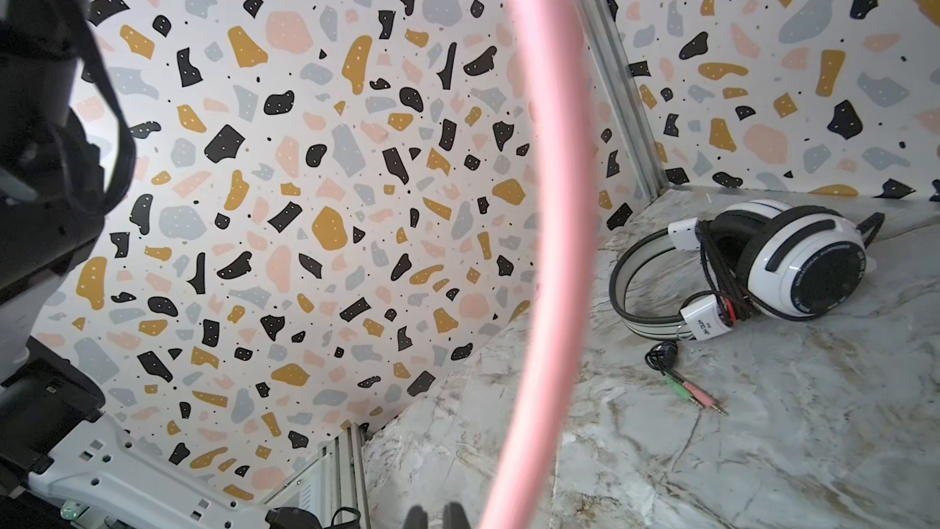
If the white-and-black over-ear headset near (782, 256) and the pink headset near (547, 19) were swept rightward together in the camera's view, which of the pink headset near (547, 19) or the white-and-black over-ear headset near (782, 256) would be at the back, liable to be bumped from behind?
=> the pink headset
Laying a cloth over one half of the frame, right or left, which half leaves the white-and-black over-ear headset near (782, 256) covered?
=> right
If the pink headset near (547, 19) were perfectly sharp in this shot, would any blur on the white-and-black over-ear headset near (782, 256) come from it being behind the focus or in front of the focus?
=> behind the focus
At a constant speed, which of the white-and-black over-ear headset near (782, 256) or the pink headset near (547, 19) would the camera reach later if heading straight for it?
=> the white-and-black over-ear headset
